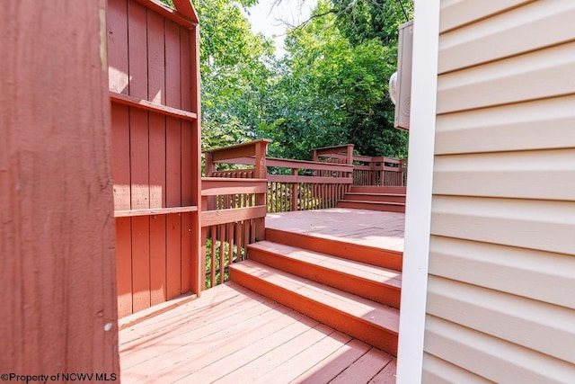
Quick one: depth of the deck post at pixel (260, 175)? Use a full sentence. The depth of the deck post at pixel (260, 175) is 2.99 meters.
distance from camera to the wooden stair step at pixel (322, 303)? Use a full sentence. The range from the camera to the wooden stair step at pixel (322, 303) is 2.09 meters.
What depth does the camera see the deck staircase at pixel (328, 282) at? Use a full sentence. The photo places the deck staircase at pixel (328, 282) at a depth of 2.31 meters.
Depth estimate for the point at (406, 330), please. Use a full sentence. The point at (406, 330) is at a depth of 1.48 meters.
Estimate the distance between the camera and the point at (128, 306). Use a full sentence. From where the picture was taken, the point at (128, 306) is about 2.06 meters away.
Camera-to-point at (506, 50) range? Use a full sentence. The estimated depth of the point at (506, 50) from the camera is 1.28 meters.
